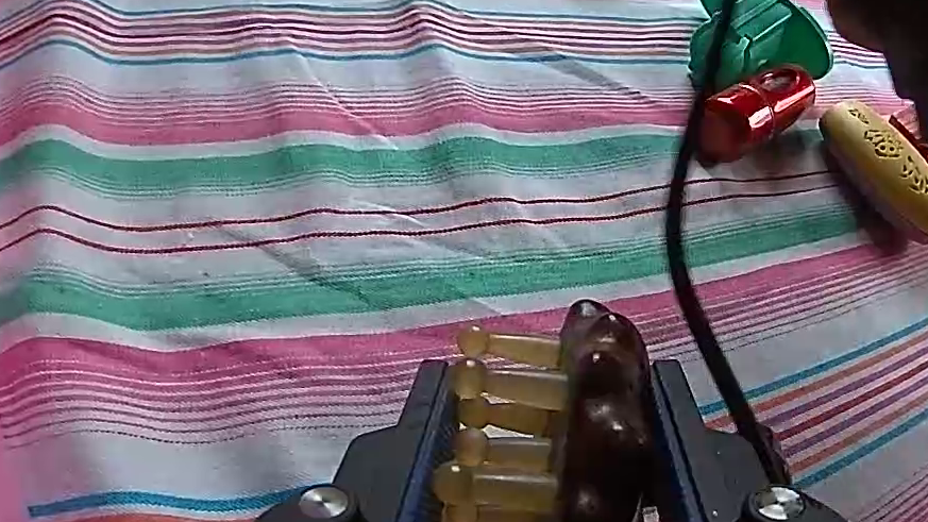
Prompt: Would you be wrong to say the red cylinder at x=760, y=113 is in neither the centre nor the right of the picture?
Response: Yes

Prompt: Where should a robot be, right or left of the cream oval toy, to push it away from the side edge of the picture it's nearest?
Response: Right

